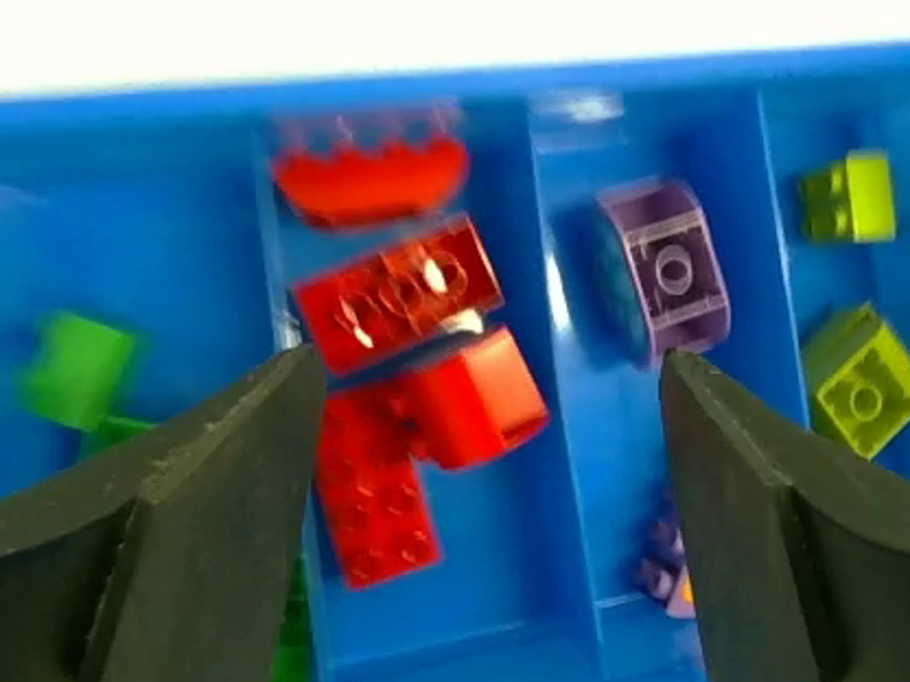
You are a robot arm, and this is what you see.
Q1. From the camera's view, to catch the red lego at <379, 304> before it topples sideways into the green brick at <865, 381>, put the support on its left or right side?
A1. right

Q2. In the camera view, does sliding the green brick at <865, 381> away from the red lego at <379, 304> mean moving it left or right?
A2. right

